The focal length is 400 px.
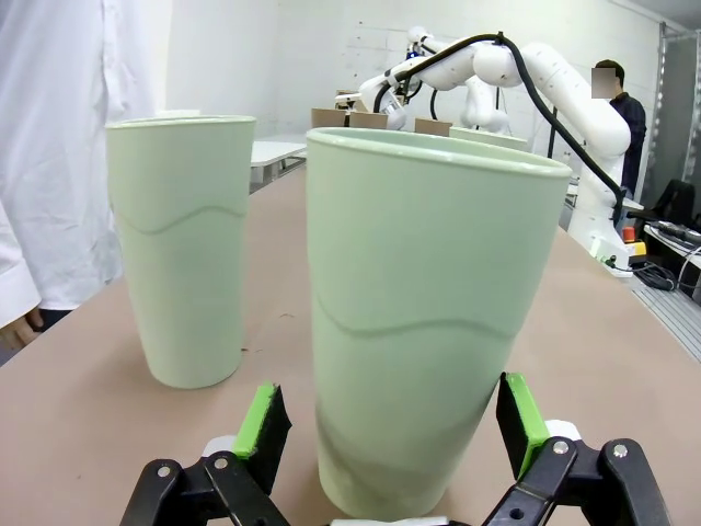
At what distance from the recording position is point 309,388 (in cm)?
24.5

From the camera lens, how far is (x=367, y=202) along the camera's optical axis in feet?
0.265

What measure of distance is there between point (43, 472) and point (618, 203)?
1.090 meters

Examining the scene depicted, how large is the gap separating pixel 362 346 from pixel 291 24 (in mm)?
3734

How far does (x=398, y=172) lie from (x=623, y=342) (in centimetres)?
36.0

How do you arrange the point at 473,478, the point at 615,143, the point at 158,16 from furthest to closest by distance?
the point at 158,16 → the point at 615,143 → the point at 473,478

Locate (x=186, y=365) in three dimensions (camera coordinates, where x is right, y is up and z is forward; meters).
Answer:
(-0.100, -0.058, 0.224)

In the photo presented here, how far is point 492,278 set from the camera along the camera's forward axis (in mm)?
85

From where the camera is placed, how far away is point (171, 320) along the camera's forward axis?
208 millimetres

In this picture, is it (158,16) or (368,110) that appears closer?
(368,110)

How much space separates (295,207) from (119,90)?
1.151 ft

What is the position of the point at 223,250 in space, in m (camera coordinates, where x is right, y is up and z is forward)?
(-0.070, 0.011, 0.212)

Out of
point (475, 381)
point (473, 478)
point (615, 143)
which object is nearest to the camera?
point (475, 381)

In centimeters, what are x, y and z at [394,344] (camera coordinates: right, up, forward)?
(1.1, -1.9, 9.9)

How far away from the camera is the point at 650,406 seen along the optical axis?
0.750ft

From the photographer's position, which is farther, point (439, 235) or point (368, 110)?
point (368, 110)

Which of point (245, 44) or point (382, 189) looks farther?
point (245, 44)

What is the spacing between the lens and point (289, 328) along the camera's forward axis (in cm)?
31.0

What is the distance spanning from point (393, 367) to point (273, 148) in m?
1.514

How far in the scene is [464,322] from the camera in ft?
0.298

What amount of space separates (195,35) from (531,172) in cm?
229.4

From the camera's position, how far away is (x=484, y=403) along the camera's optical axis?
0.392ft

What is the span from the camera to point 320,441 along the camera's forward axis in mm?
147
